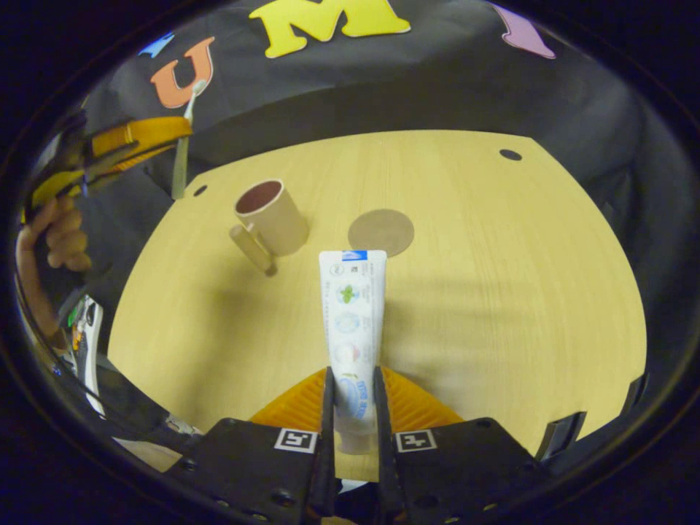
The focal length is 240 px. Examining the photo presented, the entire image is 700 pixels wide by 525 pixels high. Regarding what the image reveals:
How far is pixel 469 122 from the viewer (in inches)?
17.98

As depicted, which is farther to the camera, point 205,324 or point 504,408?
point 205,324

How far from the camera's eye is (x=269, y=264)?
302mm

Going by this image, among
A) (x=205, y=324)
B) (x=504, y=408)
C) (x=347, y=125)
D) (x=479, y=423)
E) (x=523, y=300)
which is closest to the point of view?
(x=479, y=423)

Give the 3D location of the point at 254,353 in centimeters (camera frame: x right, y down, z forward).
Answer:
(-12.1, 12.8, 25.8)

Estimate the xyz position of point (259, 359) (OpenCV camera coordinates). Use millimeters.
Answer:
(-113, 134, 252)

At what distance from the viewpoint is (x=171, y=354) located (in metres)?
0.28

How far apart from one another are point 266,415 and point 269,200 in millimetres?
322

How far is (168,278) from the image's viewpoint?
1.291ft

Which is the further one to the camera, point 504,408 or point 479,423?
point 504,408

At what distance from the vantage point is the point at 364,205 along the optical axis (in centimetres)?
37.7

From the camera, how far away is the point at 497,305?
0.23 m

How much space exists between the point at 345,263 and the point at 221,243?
376 mm

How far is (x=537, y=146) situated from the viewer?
1.354ft

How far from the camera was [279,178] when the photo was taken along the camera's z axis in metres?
0.51

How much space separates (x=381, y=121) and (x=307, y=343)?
61.0 cm

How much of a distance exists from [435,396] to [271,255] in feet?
1.02

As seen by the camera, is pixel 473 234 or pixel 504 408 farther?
pixel 473 234

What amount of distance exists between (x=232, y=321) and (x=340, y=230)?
0.22 metres

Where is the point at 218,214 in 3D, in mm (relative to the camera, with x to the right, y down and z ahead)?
(-311, -131, 481)

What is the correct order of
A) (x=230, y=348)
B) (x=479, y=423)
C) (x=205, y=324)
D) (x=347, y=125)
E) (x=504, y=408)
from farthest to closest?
(x=347, y=125)
(x=205, y=324)
(x=230, y=348)
(x=504, y=408)
(x=479, y=423)

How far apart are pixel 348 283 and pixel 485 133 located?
2.172ft

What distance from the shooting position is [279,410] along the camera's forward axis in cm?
8.5
